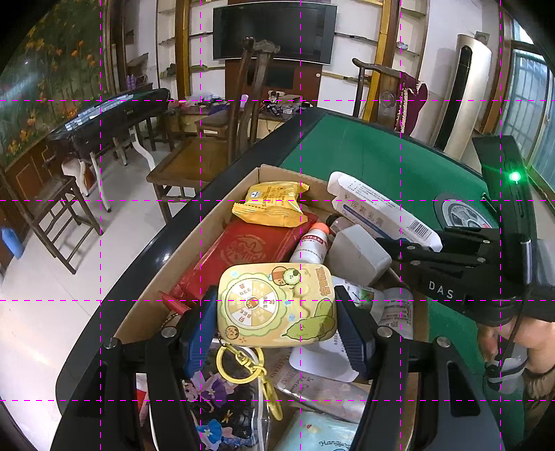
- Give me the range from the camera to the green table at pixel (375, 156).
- 0.407 m
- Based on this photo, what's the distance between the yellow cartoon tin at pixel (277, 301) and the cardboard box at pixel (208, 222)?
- 0.116 m
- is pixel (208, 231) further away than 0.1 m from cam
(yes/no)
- yes
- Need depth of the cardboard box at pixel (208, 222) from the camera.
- 0.191 m
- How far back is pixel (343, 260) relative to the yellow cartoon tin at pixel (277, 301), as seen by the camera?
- 0.070 m
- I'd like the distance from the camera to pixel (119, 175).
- 1.647 m
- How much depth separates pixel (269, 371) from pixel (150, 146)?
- 1.918 m
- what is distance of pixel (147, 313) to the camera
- 0.132 m
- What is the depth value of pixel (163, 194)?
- 0.862 m
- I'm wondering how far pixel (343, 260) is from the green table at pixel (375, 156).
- 0.338 m
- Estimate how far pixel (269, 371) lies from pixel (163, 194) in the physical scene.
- 0.939 m
